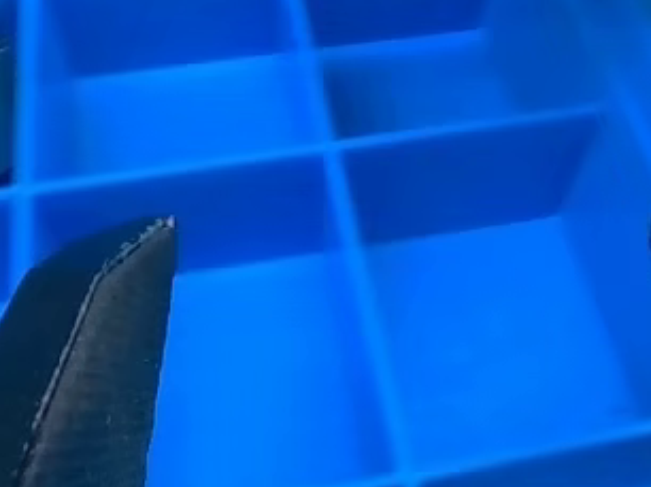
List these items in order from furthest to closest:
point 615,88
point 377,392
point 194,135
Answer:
point 194,135, point 615,88, point 377,392

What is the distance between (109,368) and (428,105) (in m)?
0.125

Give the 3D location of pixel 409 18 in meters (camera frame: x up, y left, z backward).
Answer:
(0.053, -0.020, -0.194)

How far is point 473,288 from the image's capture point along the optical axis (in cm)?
16.4

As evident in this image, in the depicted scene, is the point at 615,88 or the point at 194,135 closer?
the point at 615,88

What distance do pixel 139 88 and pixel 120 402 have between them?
12.3 cm

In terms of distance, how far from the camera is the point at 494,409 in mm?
153

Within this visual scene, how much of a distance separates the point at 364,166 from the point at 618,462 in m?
0.063

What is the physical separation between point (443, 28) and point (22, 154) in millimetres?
104

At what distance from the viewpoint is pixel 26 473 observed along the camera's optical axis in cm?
6.3

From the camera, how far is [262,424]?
0.150 meters

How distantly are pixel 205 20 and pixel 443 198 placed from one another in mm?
68

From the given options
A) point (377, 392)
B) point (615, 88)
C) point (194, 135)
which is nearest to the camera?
point (377, 392)

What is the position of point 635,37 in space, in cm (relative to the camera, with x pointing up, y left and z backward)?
(3.5, -5.3, -14.1)

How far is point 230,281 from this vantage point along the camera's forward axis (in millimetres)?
165

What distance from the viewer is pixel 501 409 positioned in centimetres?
15.3

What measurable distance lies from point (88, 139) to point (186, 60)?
0.030 meters

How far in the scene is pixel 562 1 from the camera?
0.532ft

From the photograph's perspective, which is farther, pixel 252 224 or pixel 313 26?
pixel 313 26

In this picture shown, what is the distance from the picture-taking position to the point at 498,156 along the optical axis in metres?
0.154

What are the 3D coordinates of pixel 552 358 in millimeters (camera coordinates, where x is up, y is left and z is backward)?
(-21, -42, -157)

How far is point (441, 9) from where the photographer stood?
0.638 feet

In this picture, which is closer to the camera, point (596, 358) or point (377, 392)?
point (377, 392)
